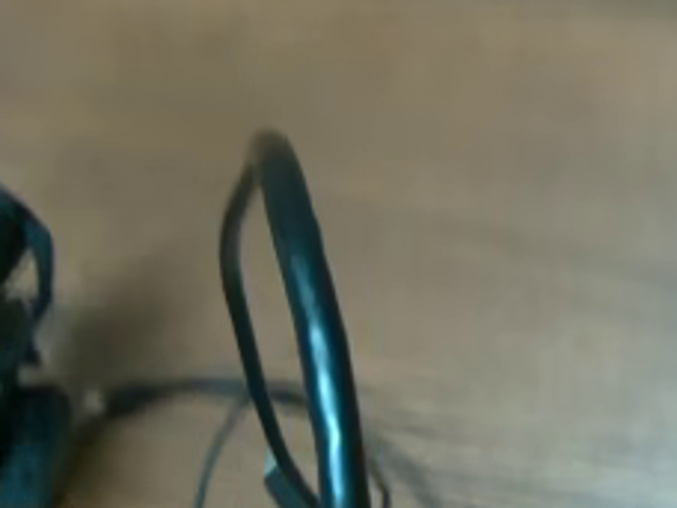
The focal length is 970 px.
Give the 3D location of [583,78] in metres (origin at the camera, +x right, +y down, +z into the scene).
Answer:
(0.144, -0.103, 0.556)

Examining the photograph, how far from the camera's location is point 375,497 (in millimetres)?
507

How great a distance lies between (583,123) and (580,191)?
0.044 metres

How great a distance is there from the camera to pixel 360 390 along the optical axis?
1.752 feet

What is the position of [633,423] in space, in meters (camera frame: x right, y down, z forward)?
(0.145, 0.083, 0.470)

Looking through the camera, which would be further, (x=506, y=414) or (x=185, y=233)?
(x=185, y=233)

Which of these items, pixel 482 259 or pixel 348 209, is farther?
pixel 348 209

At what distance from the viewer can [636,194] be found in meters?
0.515

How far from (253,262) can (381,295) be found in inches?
3.50

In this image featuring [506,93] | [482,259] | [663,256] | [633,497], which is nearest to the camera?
[633,497]

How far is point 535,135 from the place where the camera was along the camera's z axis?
554 millimetres

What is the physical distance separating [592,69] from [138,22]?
346 mm

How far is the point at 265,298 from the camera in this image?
0.580 metres

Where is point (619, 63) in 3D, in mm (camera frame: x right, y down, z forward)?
(164, -111, 550)

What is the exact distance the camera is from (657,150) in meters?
0.520

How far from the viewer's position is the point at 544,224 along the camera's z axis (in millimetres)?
530

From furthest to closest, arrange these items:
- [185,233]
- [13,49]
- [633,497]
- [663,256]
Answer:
1. [13,49]
2. [185,233]
3. [663,256]
4. [633,497]

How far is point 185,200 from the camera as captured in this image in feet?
2.083

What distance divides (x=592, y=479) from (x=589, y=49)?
0.825ft

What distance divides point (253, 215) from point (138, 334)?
4.05 inches

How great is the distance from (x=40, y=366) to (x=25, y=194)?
137mm

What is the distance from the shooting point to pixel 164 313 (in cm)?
60.5

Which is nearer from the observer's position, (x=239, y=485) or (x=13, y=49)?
(x=239, y=485)
